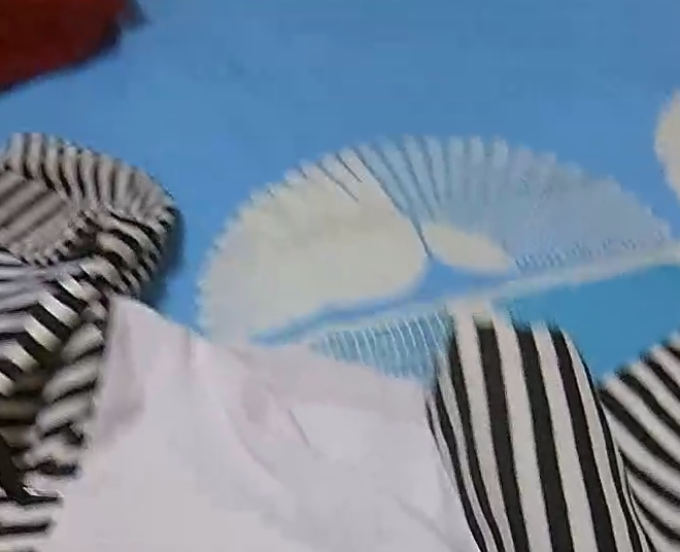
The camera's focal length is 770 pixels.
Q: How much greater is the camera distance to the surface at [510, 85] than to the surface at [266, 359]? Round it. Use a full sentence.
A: Subtracting the depth of the surface at [266, 359] from that of the surface at [510, 85] gives 19 centimetres.
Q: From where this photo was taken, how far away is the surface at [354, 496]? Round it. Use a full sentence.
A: From the viewpoint of this photo, the surface at [354, 496] is 31 centimetres away.
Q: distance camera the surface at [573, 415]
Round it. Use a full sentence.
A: The surface at [573, 415] lies at roughly 28 centimetres from the camera.
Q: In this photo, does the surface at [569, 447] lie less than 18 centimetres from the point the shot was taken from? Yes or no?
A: no
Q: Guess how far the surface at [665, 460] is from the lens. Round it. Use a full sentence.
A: Looking through the camera, the surface at [665, 460] is about 29 centimetres away.
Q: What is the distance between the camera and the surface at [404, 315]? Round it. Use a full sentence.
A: The z-distance from the camera to the surface at [404, 315] is 40 centimetres.
